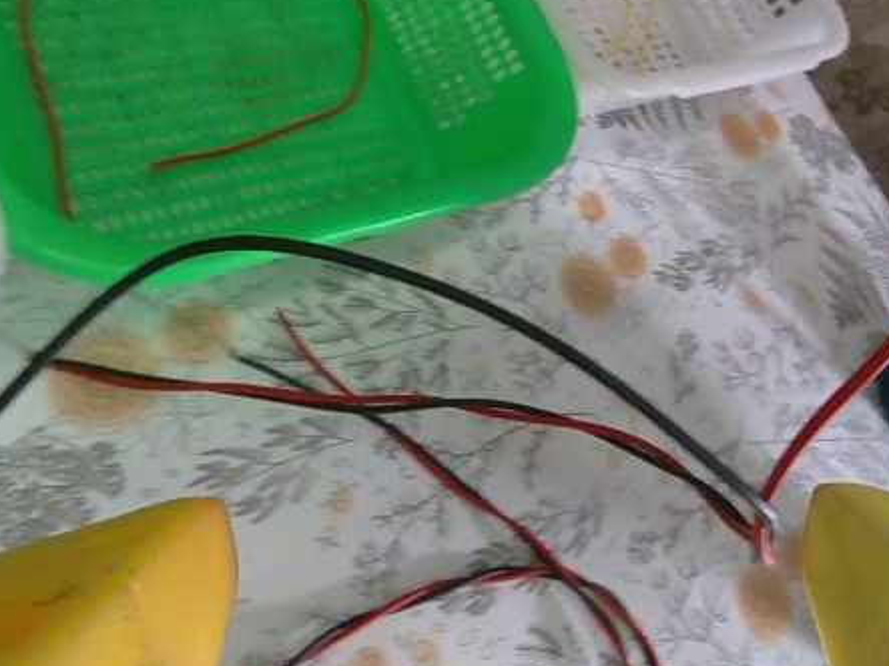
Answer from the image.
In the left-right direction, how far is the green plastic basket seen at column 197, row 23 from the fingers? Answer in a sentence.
The lateral offset of the green plastic basket seen at column 197, row 23 from the gripper fingertips is 162mm to the left.
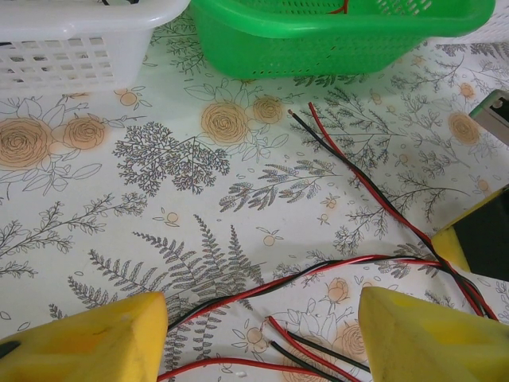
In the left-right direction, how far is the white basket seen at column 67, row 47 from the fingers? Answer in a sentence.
The lateral offset of the white basket seen at column 67, row 47 from the gripper fingertips is 99mm to the left.
